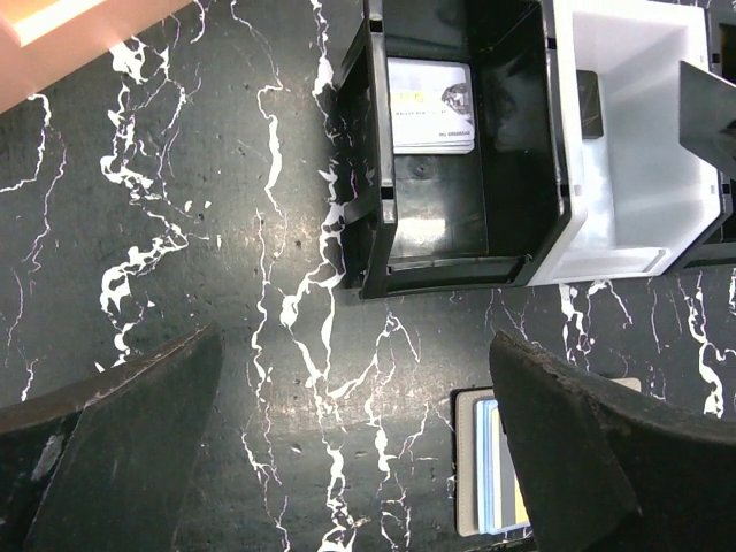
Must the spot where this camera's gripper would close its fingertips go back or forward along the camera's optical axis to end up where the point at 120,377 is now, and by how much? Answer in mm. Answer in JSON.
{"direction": "back", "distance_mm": 53}

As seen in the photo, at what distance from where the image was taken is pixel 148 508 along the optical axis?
0.099 meters

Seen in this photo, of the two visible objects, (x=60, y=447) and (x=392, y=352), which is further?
(x=392, y=352)

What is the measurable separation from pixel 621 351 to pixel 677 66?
8.52 inches

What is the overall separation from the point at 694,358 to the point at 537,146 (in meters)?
0.264

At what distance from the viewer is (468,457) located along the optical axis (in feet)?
1.051

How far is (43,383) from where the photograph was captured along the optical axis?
0.848 feet

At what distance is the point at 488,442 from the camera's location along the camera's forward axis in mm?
318

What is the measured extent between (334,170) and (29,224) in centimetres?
18.6

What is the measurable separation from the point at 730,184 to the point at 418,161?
21.3cm

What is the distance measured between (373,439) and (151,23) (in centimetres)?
30.6

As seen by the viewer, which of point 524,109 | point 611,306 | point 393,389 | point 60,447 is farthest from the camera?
point 611,306

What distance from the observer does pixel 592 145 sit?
14.34 inches

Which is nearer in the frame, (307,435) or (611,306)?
(307,435)

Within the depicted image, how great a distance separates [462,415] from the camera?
32.1 centimetres

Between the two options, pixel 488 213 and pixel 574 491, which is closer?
pixel 574 491

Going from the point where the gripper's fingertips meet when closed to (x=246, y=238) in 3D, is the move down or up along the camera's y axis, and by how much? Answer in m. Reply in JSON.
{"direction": "up", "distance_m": 0.045}

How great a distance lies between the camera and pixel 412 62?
0.313 metres

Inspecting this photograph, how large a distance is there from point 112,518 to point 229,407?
8.19 inches

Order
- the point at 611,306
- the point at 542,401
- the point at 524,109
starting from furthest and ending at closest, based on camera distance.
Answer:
1. the point at 611,306
2. the point at 524,109
3. the point at 542,401

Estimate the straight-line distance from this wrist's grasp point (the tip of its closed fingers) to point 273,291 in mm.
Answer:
156

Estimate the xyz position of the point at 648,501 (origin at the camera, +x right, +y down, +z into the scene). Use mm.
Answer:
(43, 33, 67)

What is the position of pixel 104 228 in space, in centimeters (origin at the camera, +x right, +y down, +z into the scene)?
(-15.4, -3.1, 26.9)

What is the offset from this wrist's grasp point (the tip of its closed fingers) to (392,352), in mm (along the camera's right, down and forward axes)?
(25, 32, 167)

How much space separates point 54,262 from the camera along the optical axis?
26.2cm

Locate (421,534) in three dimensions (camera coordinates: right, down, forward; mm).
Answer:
(44, 181, 318)

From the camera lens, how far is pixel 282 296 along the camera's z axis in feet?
0.974
